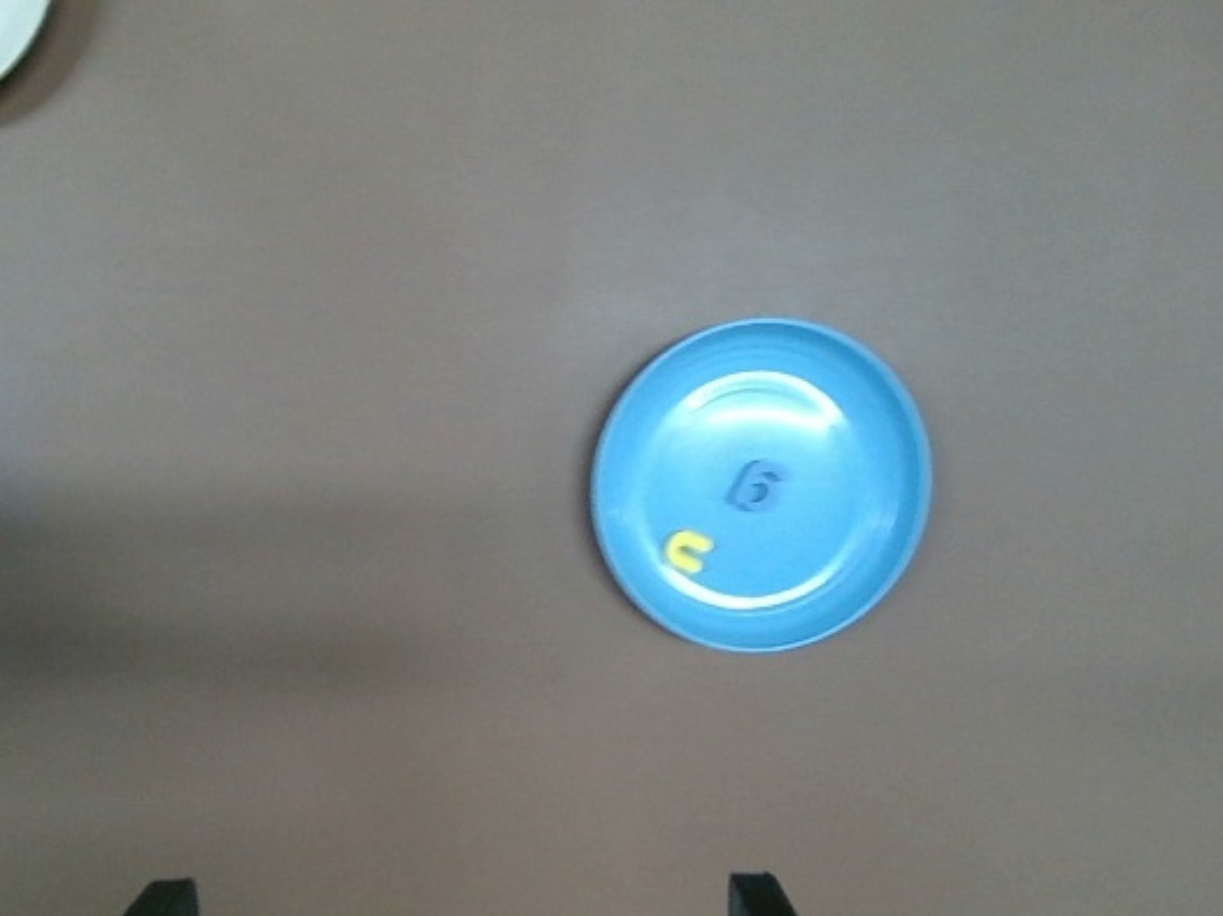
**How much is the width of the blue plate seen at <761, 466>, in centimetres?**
19.8

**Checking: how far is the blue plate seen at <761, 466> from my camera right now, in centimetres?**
54.2

